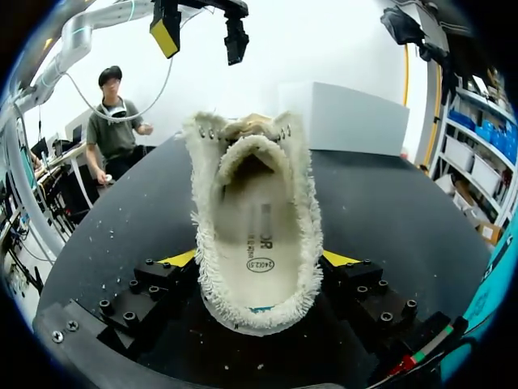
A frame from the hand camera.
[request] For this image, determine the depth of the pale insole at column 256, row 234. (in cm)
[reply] 11.8 cm
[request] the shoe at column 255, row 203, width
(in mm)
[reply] 72 mm
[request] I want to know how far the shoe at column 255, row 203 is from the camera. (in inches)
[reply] 5.3 in
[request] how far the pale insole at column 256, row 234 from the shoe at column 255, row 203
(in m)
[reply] 0.027 m
